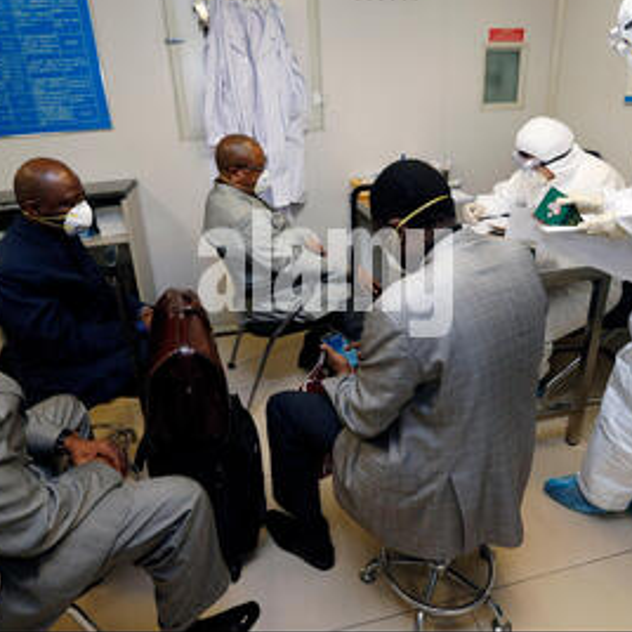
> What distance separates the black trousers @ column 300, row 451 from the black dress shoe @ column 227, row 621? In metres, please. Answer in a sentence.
From the black trousers @ column 300, row 451 to the black dress shoe @ column 227, row 621 it is 0.38 metres.
